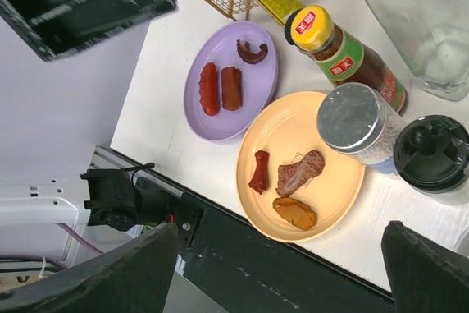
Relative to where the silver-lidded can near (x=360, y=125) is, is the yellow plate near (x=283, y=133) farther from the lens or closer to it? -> farther
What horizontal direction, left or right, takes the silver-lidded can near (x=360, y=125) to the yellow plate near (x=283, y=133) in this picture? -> left
